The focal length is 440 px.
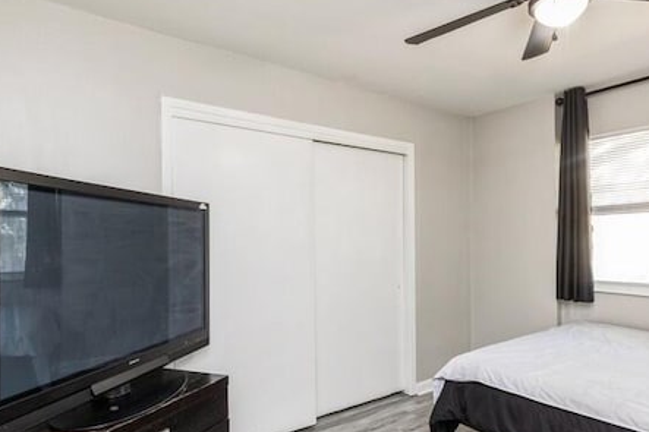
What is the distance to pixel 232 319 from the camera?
109 inches

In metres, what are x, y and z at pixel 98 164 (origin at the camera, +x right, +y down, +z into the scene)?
(-1.13, -0.26, 2.36)

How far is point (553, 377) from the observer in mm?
2012

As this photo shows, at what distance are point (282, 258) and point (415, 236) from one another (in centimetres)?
126

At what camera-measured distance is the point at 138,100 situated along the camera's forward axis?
8.20 feet

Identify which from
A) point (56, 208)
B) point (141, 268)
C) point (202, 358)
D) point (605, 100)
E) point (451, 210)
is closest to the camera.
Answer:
point (56, 208)

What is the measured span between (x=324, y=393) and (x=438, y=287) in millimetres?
1346

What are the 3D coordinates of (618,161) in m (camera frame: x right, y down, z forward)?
(2.20, -0.41, 3.11)

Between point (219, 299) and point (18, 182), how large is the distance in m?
1.41

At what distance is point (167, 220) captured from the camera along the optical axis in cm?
221

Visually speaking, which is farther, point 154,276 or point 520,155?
point 520,155

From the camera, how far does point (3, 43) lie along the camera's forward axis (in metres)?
2.15

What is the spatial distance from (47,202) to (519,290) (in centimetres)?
340

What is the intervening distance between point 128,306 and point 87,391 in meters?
0.34

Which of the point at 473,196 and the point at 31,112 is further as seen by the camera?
the point at 473,196

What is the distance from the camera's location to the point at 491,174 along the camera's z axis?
3936 millimetres

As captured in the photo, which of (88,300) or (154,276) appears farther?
(154,276)

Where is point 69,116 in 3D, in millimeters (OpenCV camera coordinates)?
(-1232, -485, 2292)

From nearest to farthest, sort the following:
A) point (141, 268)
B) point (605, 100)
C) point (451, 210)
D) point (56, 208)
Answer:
1. point (56, 208)
2. point (141, 268)
3. point (605, 100)
4. point (451, 210)

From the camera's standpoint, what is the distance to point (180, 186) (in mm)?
2619

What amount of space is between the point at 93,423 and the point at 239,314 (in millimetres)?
1168

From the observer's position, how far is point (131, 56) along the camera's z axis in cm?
249

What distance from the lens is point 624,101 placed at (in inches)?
121
